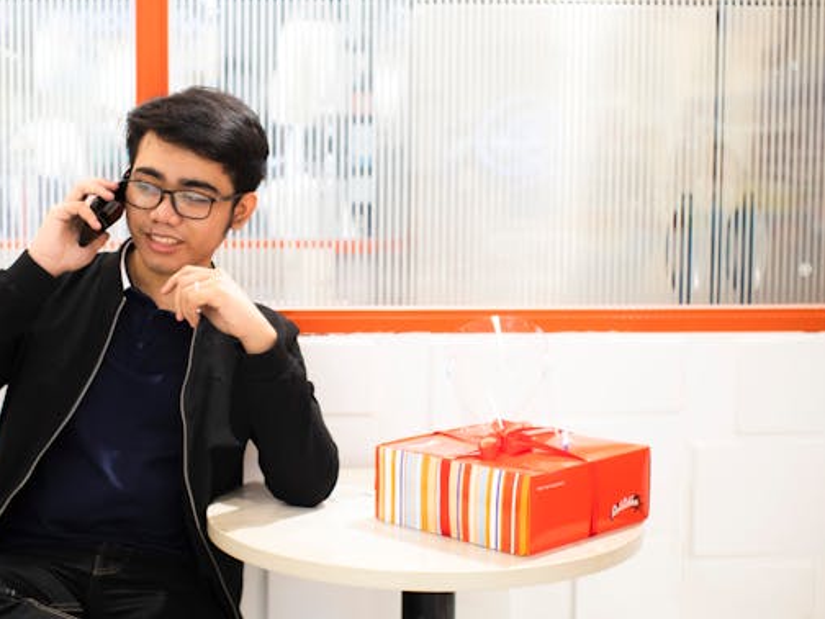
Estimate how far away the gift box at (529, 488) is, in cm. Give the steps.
Edges: (374, 488), (651, 488)
Actual size ≈ 38.1 cm
Size in the image = 651 − 374 = 277 px
Focal length ≈ 1110 px
Depth = focal length × actual size / size in the image = 1110 × 38.1 / 277 = 152.7 cm
